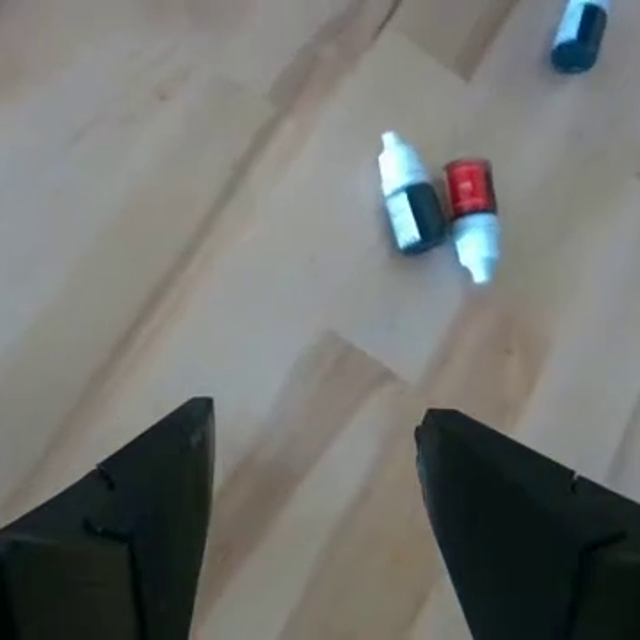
- Please give the three-axis offset from the jaws to the red bottle at [468, 212].
- right 7.0 centimetres, up 2.0 centimetres, forward 14.0 centimetres
- Along the approach direction, how far must the gripper still advance to reach the dark bottle at [411, 196]?
- 13.9 centimetres
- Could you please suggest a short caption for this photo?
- Small dropper bottles on a wooden surface
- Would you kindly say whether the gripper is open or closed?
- Open
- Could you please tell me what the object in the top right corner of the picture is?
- A small dark bottle
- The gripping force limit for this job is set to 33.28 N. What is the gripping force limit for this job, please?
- 33.28 N
